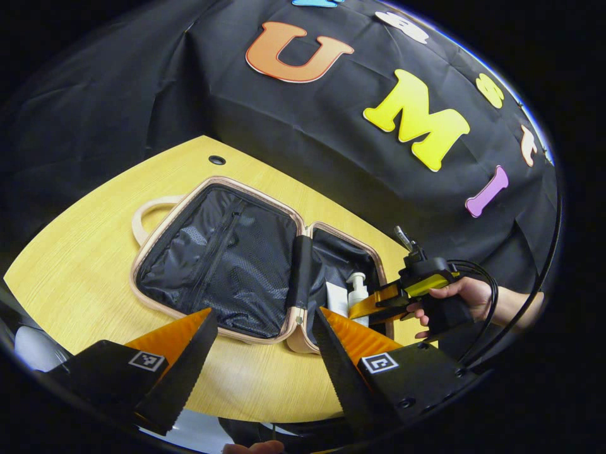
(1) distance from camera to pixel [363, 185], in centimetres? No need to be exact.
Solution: about 67 cm
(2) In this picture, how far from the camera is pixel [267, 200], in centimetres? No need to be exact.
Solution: about 40 cm
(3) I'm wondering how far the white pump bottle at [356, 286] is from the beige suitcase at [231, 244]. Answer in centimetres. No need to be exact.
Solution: about 27 cm
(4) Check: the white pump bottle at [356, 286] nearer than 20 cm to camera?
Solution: no
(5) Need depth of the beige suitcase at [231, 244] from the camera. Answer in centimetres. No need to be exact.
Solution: about 30 cm
